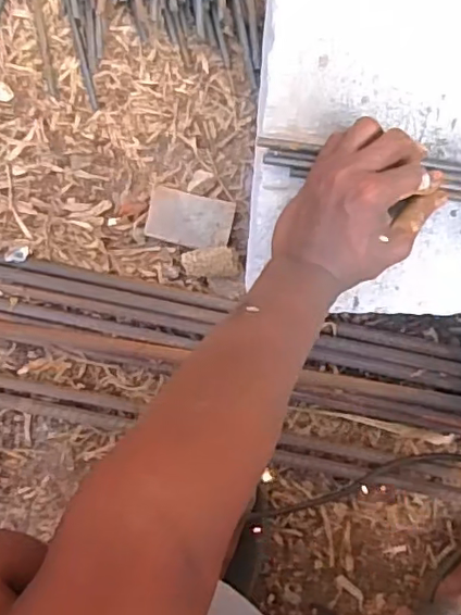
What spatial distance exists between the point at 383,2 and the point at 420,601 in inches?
23.21

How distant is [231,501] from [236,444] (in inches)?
1.05

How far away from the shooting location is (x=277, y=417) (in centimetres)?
37.4

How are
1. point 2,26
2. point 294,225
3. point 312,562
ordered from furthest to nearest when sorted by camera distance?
point 312,562 > point 2,26 > point 294,225

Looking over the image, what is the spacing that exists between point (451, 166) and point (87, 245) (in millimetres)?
344

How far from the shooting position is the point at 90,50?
0.606 meters

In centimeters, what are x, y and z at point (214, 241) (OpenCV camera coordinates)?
(-1.6, -6.5, 61.9)

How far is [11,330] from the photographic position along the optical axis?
2.029ft

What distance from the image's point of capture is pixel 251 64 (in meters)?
0.601

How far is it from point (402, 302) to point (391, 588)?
325 mm

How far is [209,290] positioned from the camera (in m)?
0.621

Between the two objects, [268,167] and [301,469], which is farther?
[301,469]

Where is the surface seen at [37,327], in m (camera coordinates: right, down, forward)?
(-0.189, 0.019, 0.614)

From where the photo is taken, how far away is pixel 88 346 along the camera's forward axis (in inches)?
24.36

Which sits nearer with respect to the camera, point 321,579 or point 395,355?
point 395,355

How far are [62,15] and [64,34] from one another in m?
0.019

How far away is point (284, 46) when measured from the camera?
0.524m

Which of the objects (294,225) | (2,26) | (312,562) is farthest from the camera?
(312,562)

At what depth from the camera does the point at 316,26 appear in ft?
1.717

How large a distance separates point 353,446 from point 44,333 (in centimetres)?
33.0

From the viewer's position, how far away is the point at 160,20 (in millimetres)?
606

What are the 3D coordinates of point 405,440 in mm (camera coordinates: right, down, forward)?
(174, 132, 651)
